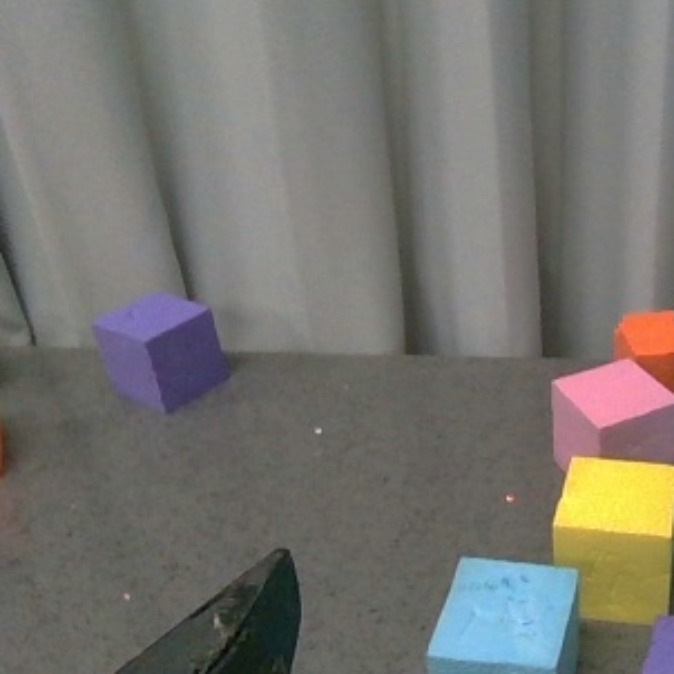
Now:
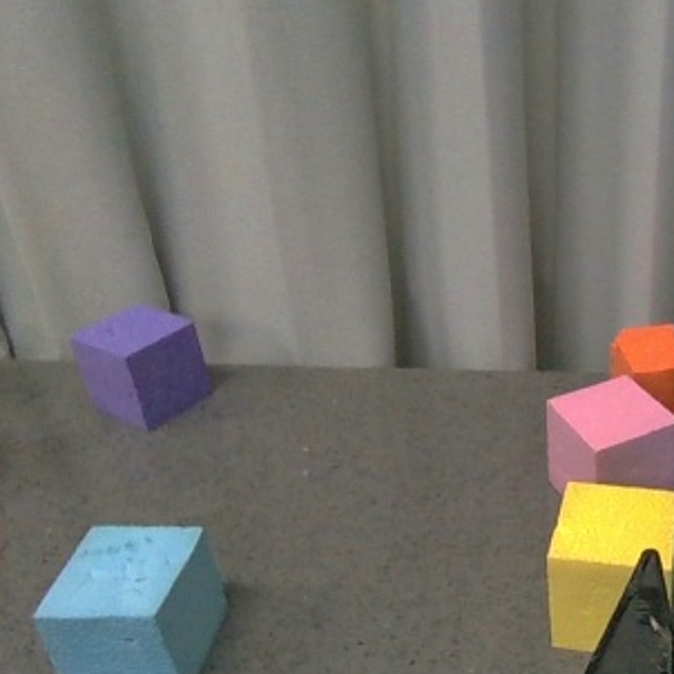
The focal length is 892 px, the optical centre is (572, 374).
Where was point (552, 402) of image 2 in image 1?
[557, 383]
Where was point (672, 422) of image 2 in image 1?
[673, 402]
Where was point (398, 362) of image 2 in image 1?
[408, 348]
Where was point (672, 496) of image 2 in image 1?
[673, 470]
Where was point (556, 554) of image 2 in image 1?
[561, 523]
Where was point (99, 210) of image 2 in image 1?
[119, 200]
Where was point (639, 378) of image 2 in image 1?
[641, 360]
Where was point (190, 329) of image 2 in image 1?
[207, 316]
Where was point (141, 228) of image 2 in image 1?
[159, 218]
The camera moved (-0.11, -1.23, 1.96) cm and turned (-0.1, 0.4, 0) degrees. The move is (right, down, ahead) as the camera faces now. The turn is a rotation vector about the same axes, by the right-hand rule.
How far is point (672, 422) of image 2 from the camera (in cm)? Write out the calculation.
In image 1: (673, 402)
Lens distortion: small
Corrected for the turn = (673, 402) rotated by (0.1, -0.4, 0) degrees = (667, 400)
Shift in y = 400 - 422 = -22 px
Pixels from centre = 400 - 374 = 26 px
Depth = (focal length * move down - pixels from centre * move ahead) / shift = (892 * (-1.23) - 26 * 1.96) / (-22) = (-1097.16 - 50.96) / (-22) = -1148.12 / (-22) = 52.2 cm
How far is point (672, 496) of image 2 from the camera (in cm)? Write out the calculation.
In image 1: (673, 470)
Lens distortion: small
Corrected for the turn = (673, 470) rotated by (0.1, -0.4, 0) degrees = (667, 468)
Shift in y = 468 - 496 = -28 px
Pixels from centre = 468 - 374 = 94 px
Depth = (focal length * move down - pixels from centre * move ahead) / shift = (892 * (-1.23) - 94 * 1.96) / (-28) = (-1097.16 - 184.24) / (-28) = -1281.4 / (-28) = 45.8 cm
